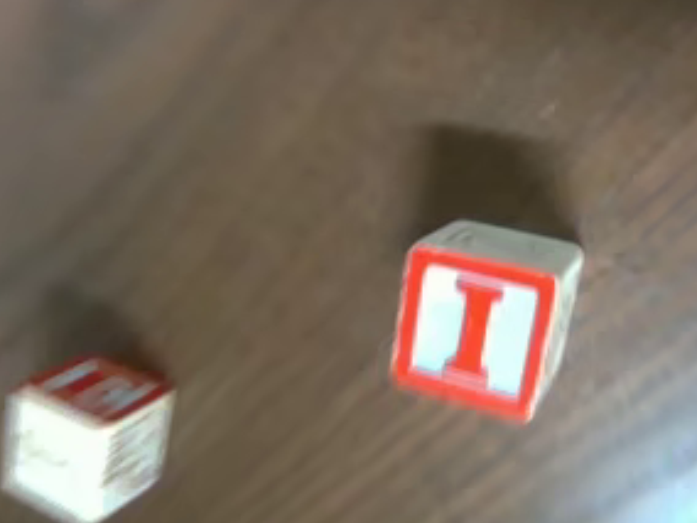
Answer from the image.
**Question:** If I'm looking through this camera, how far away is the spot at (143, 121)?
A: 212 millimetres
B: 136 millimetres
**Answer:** A

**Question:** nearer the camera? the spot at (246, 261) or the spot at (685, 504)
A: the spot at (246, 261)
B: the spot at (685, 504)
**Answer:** B

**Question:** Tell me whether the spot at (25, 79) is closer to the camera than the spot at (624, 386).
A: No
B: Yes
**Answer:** A

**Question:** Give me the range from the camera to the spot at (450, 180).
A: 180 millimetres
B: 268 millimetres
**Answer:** A

